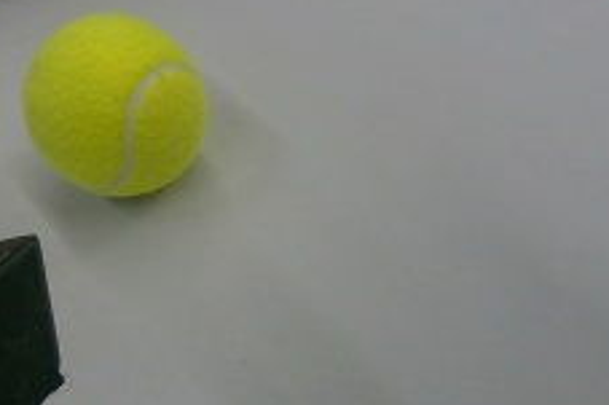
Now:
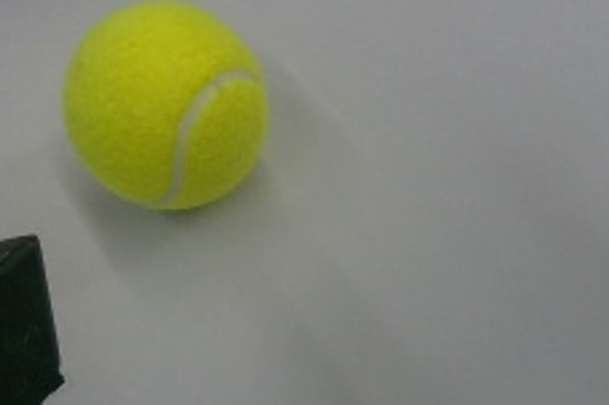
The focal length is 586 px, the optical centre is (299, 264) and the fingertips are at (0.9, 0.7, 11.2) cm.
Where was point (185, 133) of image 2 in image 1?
[133, 113]
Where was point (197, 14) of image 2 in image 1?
[138, 20]
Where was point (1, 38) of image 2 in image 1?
out of view
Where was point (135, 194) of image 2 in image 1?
[92, 176]
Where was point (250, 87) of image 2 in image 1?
[188, 77]
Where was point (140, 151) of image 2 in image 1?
[94, 131]
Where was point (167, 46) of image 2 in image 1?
[113, 42]
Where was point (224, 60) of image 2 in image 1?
[162, 53]
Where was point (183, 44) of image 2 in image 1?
[127, 40]
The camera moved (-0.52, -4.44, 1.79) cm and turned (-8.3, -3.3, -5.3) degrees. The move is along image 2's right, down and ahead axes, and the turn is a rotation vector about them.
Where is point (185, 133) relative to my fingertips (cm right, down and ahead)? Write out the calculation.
In image 1: (133, 113)
Lens distortion: small
Without the rotation = (133, 113) rotated by (8.3, 3.3, 5.3) degrees = (181, 7)
Shift in y = 7 - 133 = -126 px
Pixels from centre = 7 - 264 = -257 px
Depth = (focal length · move down - pixels from centre · move ahead) / shift = (586 · (-4.44) - (-257) · 1.79) / (-126) = (-2601.84 - (-460.03)) / (-126) = -2141.81 / (-126) = 17.0 cm
Right of the camera = (x - centre x) · depth / focal length = (185 - 299) · 17.0 / 586 = -3.3 cm
Down from the camera = (y - centre y) · depth / focal length = (133 - 264) · 17.0 / 586 = -3.8 cm
From the fingertips = (right, down, depth) - fingertips = (-3.3, -3.8, 17.0) - (0.9, 0.7, 11.2) = (-4.2, -4.5, 5.8) cm
Would closing now pinch that exact spot? no
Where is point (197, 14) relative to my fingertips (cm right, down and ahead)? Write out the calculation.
In image 1: (138, 20)
Lens distortion: small
Without the rotation = (138, 20) rotated by (8.3, 3.3, 5.3) degrees = (191, -96)
Shift in y = -96 - 14 = -110 px
Pixels from centre = -96 - 264 = -360 px
Depth = (focal length · move down - pixels from centre · move ahead) / shift = (586 · (-4.44) - (-360) · 1.79) / (-110) = (-2601.84 - (-644.4)) / (-110) = -1957.44 / (-110) = 17.8 cm
Right of the camera = (x - centre x) · depth / focal length = (197 - 299) · 17.8 / 586 = -3.1 cm
Down from the camera = (y - centre y) · depth / focal length = (14 - 264) · 17.8 / 586 = -7.6 cm
From the fingertips = (right, down, depth) - fingertips = (-3.1, -7.6, 17.8) - (0.9, 0.7, 11.2) = (-4.0, -8.3, 6.6) cm
Would closing now pinch that exact spot? no
